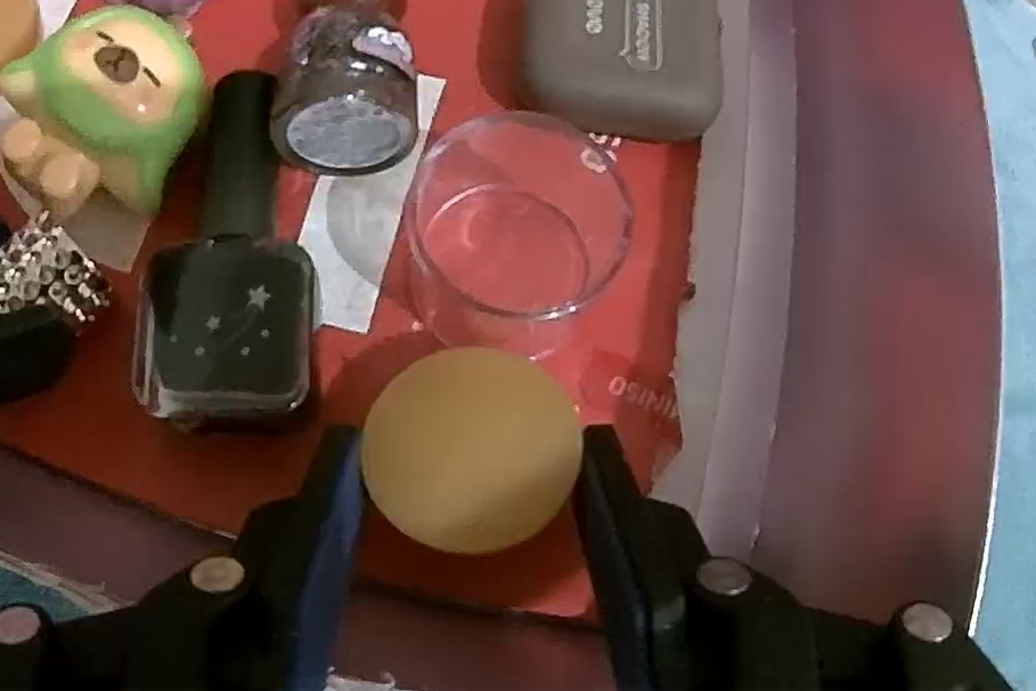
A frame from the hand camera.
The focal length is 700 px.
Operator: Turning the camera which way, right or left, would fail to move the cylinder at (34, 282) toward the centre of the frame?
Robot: right
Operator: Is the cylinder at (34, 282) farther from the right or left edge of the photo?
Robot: right
